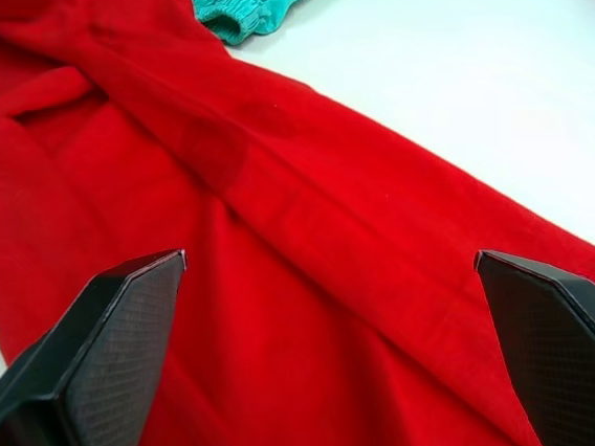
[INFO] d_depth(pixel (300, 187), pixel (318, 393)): 50 mm
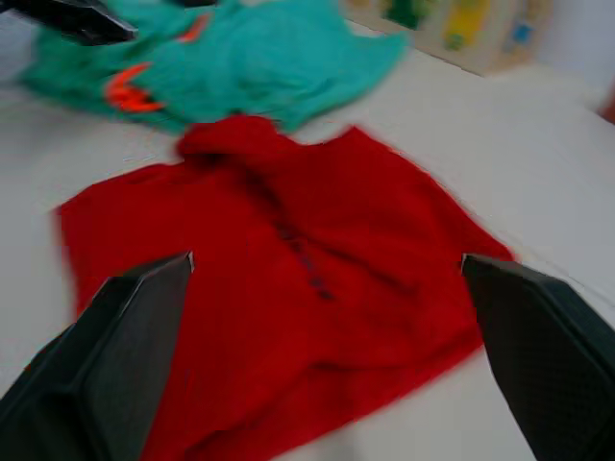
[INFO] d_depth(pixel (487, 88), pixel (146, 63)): 98 mm
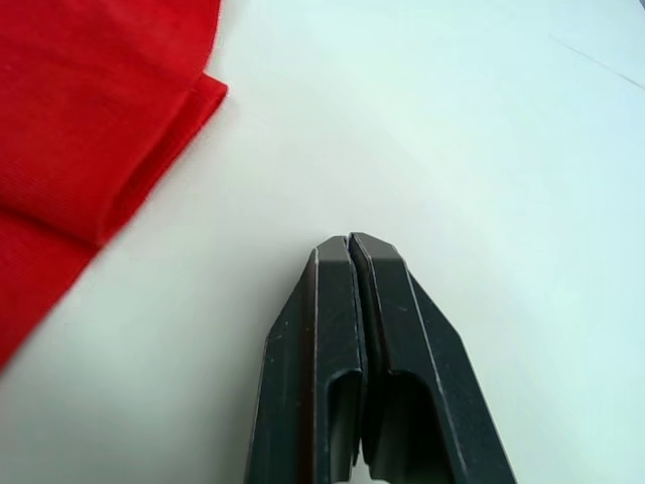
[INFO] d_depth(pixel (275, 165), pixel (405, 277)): 43 mm
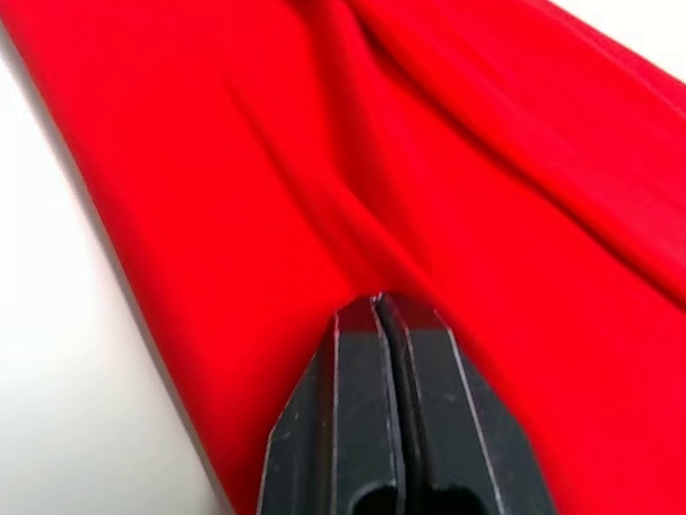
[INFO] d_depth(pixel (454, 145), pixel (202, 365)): 37 mm
